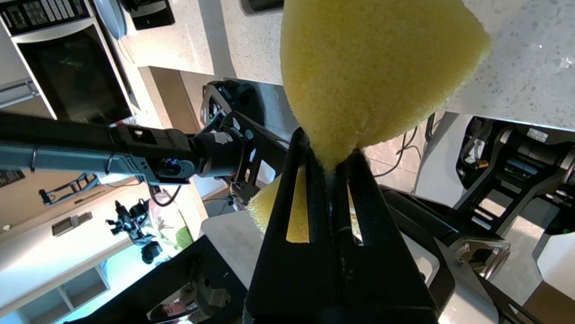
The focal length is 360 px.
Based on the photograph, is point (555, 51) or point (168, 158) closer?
point (555, 51)

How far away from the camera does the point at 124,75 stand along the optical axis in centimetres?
148.1

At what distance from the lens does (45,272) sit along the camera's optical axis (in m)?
3.418

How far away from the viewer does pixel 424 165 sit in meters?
1.297

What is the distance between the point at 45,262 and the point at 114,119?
265.2 cm

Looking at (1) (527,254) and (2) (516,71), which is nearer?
(2) (516,71)

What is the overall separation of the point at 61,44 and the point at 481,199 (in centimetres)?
154.2

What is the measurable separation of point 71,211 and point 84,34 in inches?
112.86

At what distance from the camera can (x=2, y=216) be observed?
334.4 cm

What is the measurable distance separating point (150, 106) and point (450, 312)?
4.132 feet

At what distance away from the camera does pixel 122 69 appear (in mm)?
1478

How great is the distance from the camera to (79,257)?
11.740ft

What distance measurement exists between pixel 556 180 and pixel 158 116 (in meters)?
1.316

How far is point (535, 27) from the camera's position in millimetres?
228

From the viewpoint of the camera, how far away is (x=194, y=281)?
0.364m

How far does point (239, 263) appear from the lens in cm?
34.4

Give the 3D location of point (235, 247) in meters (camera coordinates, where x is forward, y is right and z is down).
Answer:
(0.366, -0.053, 0.086)

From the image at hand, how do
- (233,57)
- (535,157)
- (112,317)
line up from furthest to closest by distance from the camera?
(535,157)
(233,57)
(112,317)

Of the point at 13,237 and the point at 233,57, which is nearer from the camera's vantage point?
the point at 233,57

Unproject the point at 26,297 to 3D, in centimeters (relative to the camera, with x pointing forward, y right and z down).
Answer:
(337.5, -246.1, 127.5)

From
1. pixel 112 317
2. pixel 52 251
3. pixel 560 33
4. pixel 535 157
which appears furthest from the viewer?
pixel 52 251

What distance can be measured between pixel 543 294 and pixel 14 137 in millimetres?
1429

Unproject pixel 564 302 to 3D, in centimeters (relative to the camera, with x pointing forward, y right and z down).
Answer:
(109.1, 84.6, 42.7)
